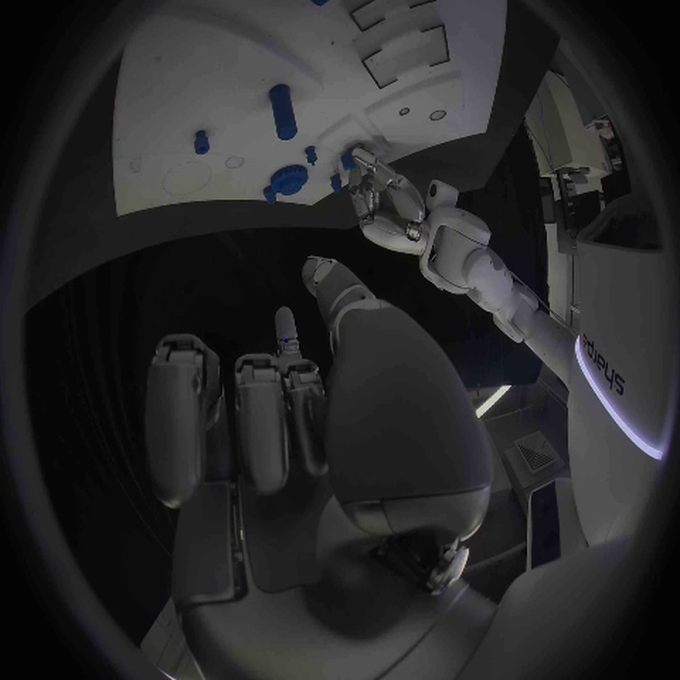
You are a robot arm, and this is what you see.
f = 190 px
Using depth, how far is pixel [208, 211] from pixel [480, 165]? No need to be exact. about 0.60 metres
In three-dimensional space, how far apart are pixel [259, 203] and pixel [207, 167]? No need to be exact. about 0.17 metres
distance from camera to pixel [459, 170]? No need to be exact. about 0.34 metres
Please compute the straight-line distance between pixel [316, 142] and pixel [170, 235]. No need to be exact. about 0.30 metres
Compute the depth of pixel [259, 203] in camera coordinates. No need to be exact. about 0.32 metres
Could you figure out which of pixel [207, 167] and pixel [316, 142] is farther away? pixel [316, 142]
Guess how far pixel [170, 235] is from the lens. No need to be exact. about 0.27 metres
